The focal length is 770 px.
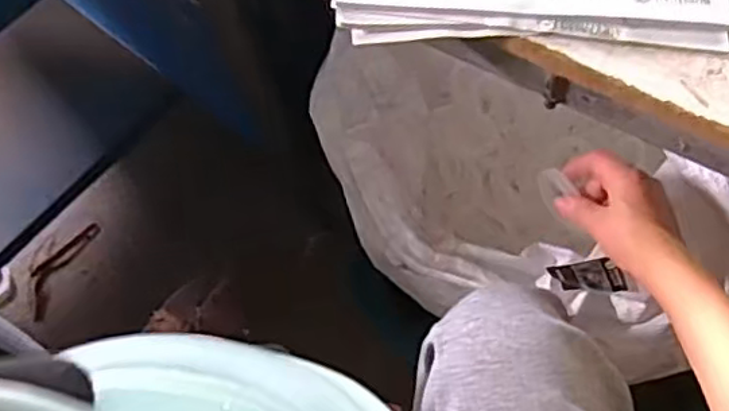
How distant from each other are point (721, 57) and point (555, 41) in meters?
0.106

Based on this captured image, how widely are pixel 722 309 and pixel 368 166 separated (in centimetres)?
29.7

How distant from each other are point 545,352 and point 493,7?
0.212 meters

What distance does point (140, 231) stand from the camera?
121.1cm

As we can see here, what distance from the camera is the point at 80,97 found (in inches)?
46.24

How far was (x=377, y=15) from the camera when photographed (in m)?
0.479

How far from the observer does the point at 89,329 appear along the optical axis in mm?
1194

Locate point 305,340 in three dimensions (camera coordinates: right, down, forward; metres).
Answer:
(-0.069, 0.170, 1.025)

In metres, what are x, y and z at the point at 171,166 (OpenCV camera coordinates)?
(-0.268, -0.059, 1.189)

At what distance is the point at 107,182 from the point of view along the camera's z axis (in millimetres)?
1204

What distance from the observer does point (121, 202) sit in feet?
3.970

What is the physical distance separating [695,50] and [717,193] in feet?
0.408

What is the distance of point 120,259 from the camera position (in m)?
1.209

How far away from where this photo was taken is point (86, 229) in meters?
1.211

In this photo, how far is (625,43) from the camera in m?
0.463

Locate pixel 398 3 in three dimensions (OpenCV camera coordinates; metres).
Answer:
(0.022, -0.124, 0.473)

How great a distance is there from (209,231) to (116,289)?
6.15 inches

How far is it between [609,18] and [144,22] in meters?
0.682
